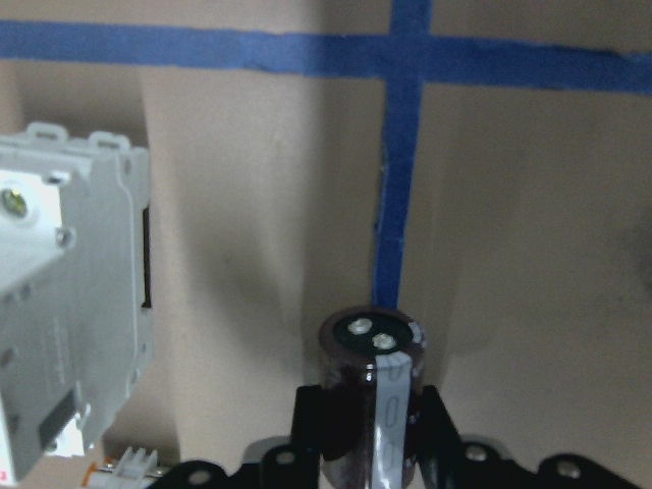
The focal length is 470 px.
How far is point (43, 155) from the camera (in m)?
0.109
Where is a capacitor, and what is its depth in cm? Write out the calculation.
Position in the image: (372, 345)
Endpoints: (325, 397), (420, 397)
Span in the image = 420 - 325 = 95 px
Real span ~ 2.7 cm
Distance = focal length * real span / span in the image = 470 * 2.7 / 95 = 13.4 cm
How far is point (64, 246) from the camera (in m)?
0.103
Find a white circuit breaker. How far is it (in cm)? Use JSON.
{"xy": [75, 321], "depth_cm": 11.1}
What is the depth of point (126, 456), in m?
0.177
